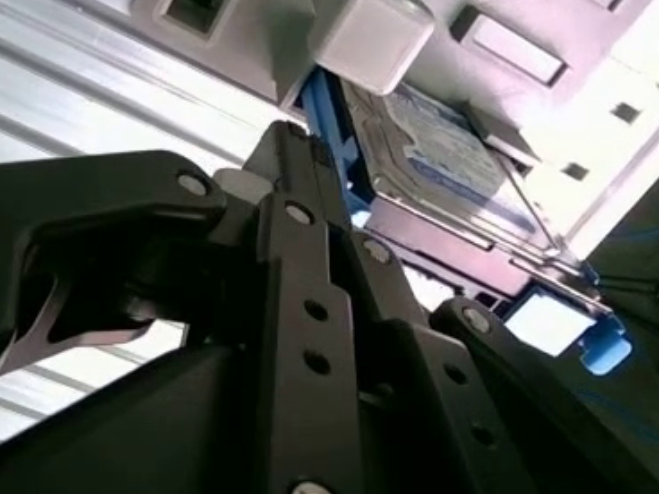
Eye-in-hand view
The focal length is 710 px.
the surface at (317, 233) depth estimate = 4.7 inches
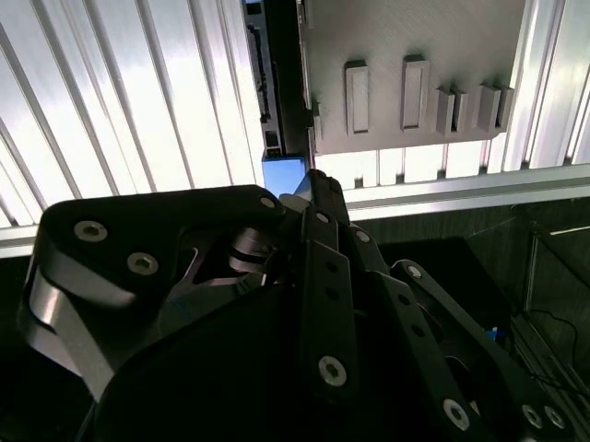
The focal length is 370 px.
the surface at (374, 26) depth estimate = 10.9 inches
